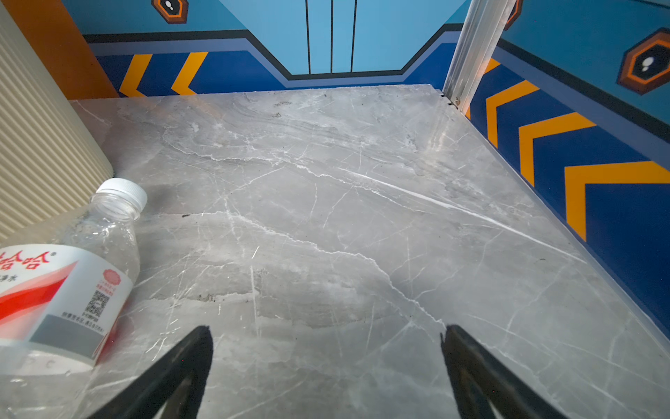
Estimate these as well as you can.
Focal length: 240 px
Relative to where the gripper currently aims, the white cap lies 164 millimeters left and 14 millimeters up.
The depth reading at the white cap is 189 millimeters.
